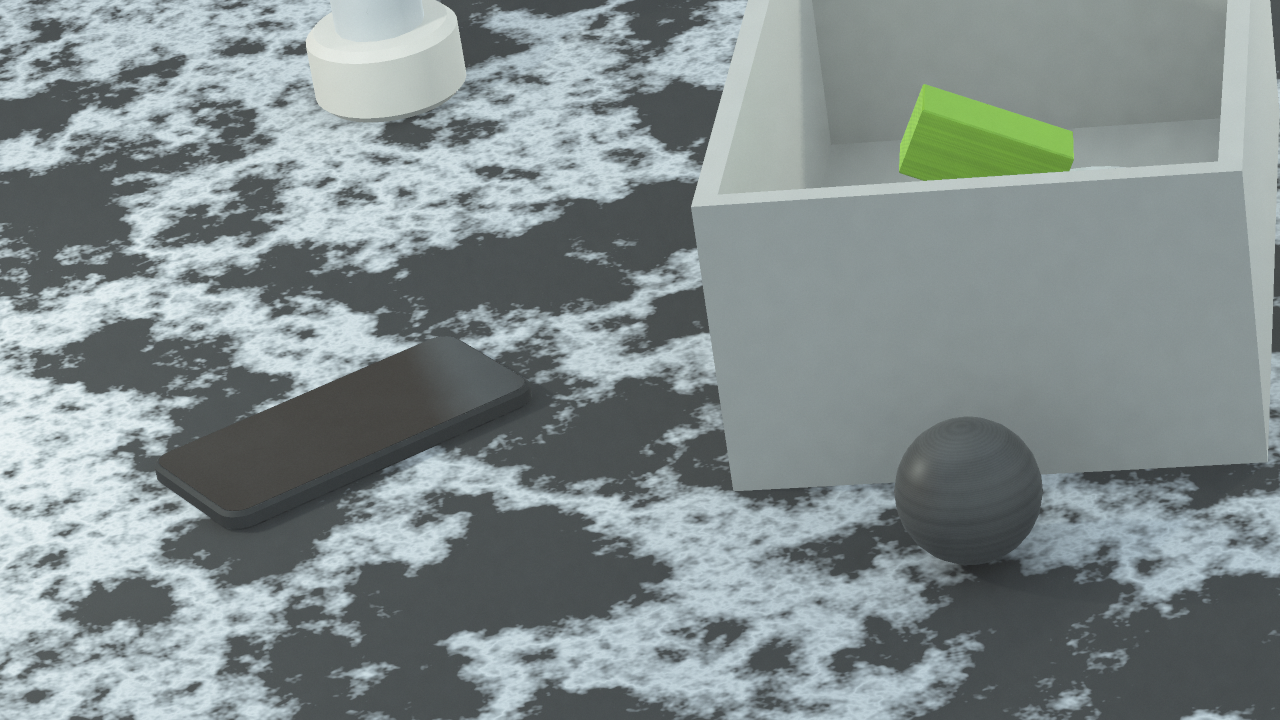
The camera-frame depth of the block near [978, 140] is 174 centimetres.
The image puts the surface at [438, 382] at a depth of 185 centimetres.
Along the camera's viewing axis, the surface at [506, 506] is 177 centimetres out.
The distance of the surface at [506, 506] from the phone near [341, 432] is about 9 centimetres.
